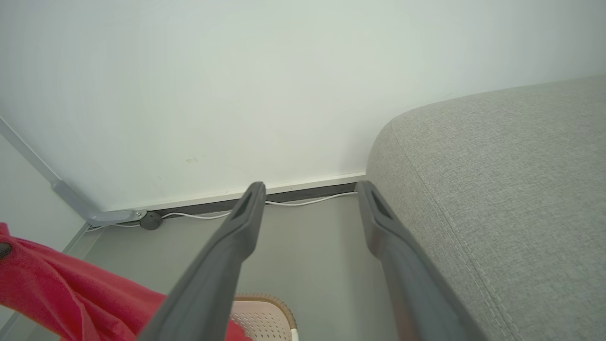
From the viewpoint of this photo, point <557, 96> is 28 cm away.
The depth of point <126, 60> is 46 cm.
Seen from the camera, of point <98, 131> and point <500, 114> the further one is point <98, 131>.
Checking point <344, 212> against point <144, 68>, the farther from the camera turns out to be point <344, 212>.
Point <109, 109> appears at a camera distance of 52 cm.
